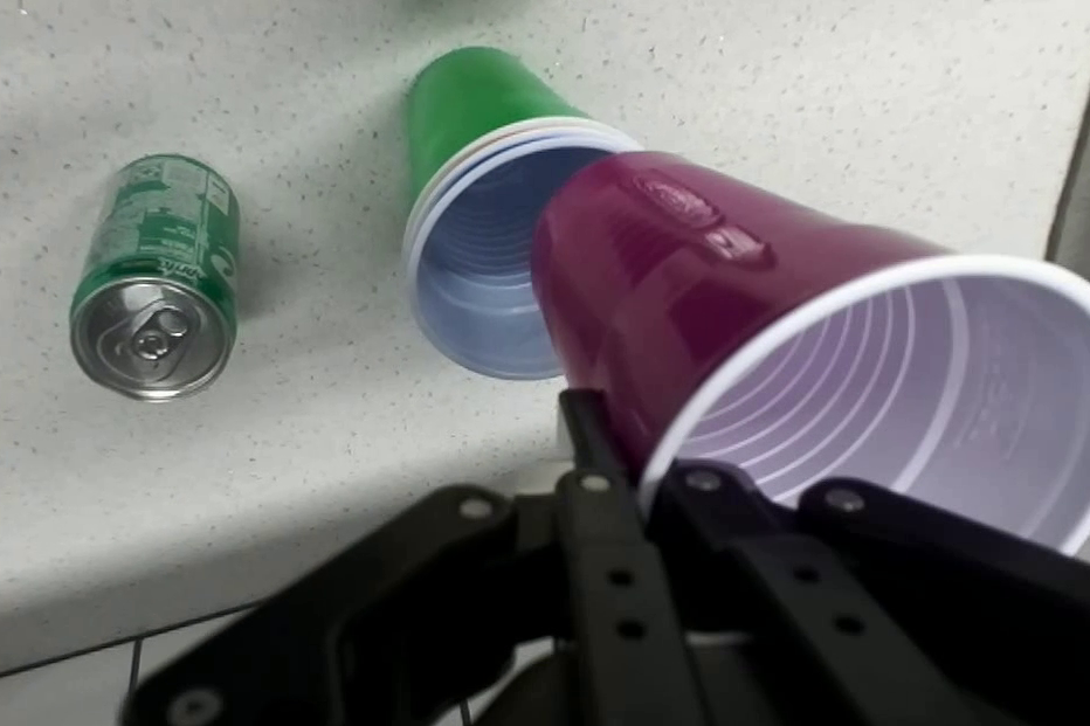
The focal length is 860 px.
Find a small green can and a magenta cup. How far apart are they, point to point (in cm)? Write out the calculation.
Small green can: at (154, 292), depth ≈ 29.5 cm
Magenta cup: at (997, 366), depth ≈ 16.9 cm
Offset in the image plane ≈ 21.0 cm
Depth offset = 29.5 − 16.9 = 12.6 cm
Total distance = √(offset in the image plane² + depth offset²) = √(21.0² + 12.6²) = 24.5 cm
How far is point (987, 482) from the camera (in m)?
0.173
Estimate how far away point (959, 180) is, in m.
0.440
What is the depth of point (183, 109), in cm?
36.0
